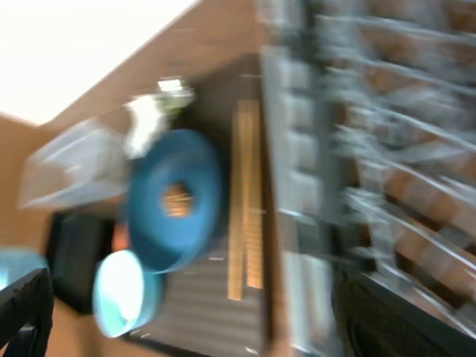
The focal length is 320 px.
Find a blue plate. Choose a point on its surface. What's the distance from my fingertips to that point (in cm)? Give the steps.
Where the fingertips would meet: at (194, 295), depth ≈ 9.5 cm
Blue plate: at (171, 239), depth ≈ 48.6 cm
Forward = object depth − fingertip depth = 48.6 − 9.5 = 39.1 cm
Right of the fingertips ≈ -3.6 cm
Down from the fingertips ≈ 6.0 cm
Total distance = √(forward² + right² + down²) = √(39.1² + (-3.6)² + 6.0²) = 39.7 cm
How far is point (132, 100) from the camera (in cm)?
69.4
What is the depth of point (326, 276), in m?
0.254
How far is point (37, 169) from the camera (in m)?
0.797
